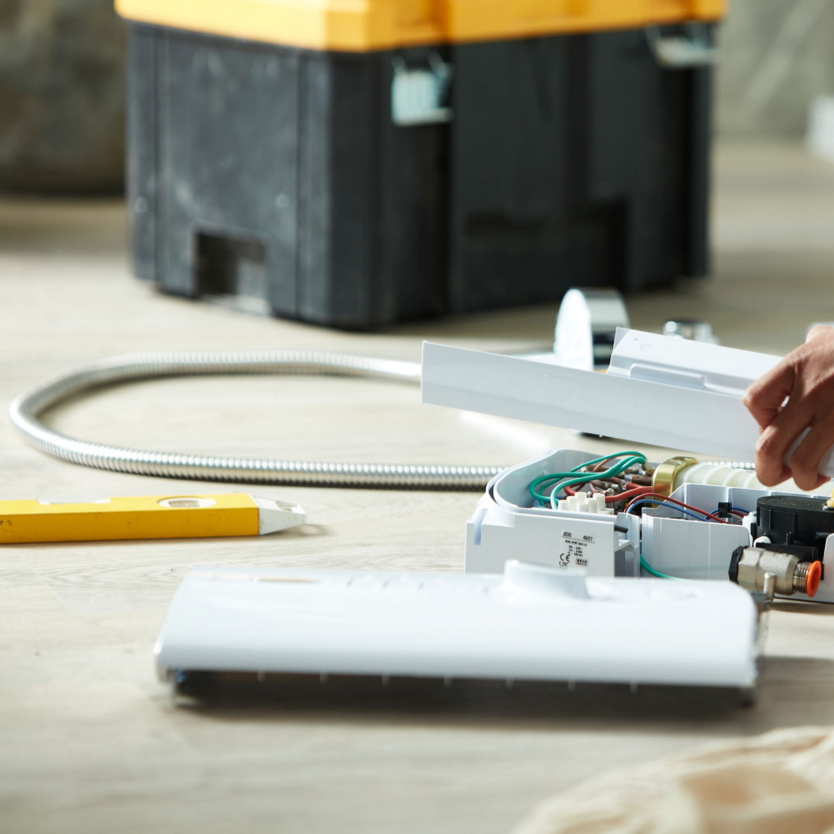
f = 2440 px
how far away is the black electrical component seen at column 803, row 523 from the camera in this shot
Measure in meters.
About 1.479 m.
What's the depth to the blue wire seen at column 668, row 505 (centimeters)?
153.0 cm or so.
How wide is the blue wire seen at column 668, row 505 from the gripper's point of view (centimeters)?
Something like 0.3 cm.
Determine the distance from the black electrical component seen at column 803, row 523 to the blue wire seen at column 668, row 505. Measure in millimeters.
96 mm
